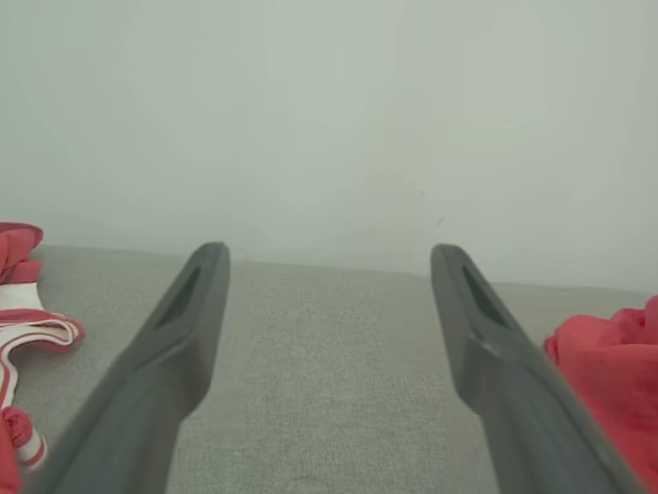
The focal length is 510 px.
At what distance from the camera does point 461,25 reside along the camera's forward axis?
597 millimetres

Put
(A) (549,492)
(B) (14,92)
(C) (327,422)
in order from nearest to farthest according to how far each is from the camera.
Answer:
(A) (549,492), (C) (327,422), (B) (14,92)

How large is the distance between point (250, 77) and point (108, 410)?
0.57m

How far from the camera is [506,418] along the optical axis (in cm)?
7.4

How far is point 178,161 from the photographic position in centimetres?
61.9

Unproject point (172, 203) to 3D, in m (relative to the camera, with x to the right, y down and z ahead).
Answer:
(-0.197, -0.055, 0.639)

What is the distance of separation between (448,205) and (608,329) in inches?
14.18

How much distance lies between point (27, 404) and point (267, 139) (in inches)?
16.43

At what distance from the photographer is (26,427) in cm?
22.2

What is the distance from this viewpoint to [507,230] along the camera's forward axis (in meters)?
0.71

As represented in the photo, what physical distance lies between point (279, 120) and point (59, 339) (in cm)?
38.8

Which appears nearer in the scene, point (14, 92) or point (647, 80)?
point (14, 92)

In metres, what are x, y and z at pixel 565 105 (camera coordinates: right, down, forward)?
(0.301, -0.179, 0.650)

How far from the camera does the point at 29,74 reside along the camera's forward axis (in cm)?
56.2

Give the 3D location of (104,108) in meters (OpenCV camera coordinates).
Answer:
(-0.261, -0.162, 0.585)

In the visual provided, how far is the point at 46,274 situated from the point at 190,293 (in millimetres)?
388

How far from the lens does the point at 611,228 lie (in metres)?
0.73

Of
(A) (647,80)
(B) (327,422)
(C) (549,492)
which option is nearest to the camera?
(C) (549,492)

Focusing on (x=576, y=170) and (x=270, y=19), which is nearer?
(x=270, y=19)

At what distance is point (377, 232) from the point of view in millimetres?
687

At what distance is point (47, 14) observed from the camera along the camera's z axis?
1.774ft

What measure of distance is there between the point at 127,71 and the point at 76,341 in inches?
14.46

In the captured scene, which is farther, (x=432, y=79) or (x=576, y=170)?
(x=576, y=170)
